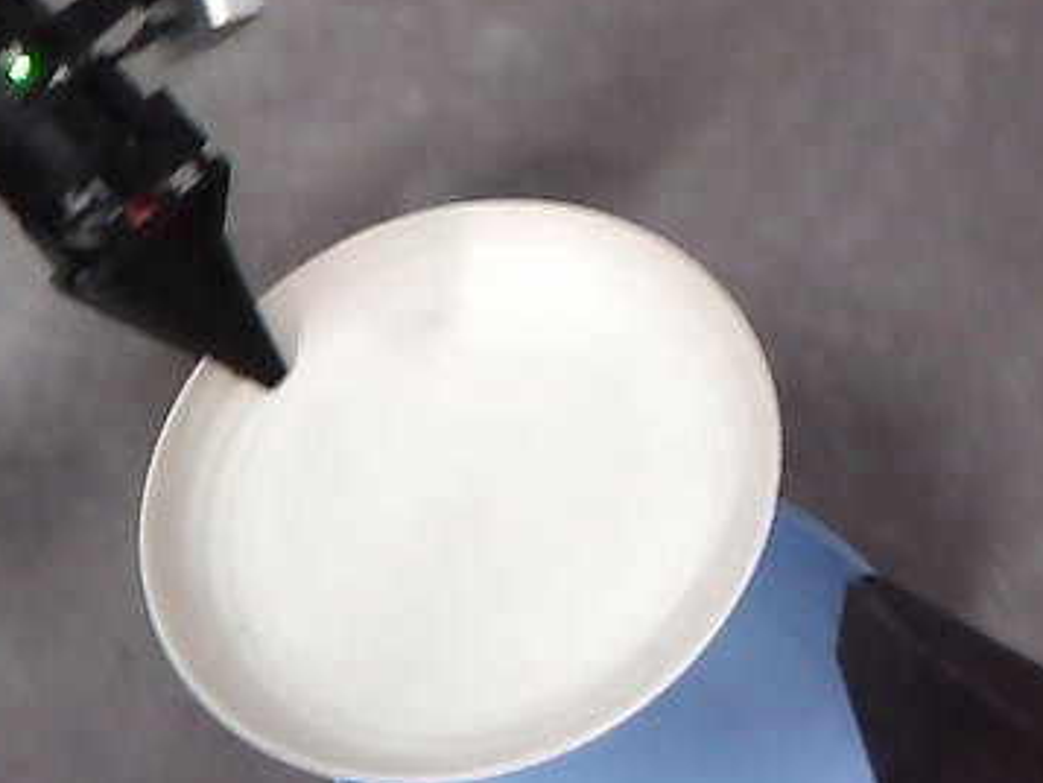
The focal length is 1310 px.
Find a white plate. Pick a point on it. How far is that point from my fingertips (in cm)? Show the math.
Where the fingertips would meet: pixel (367, 621), depth ≈ 12.3 cm
White plate: pixel (439, 556), depth ≈ 41.2 cm
Forward = object depth − fingertip depth = 41.2 − 12.3 = 28.9 cm
Right of the fingertips ≈ 2.5 cm
Down from the fingertips ≈ 4.9 cm
Distance = √(forward² + right² + down²) = √(28.9² + 2.5² + 4.9²) = 29.4 cm
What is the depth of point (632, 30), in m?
0.736
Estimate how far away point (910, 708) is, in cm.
10.8
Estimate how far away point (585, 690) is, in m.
0.367
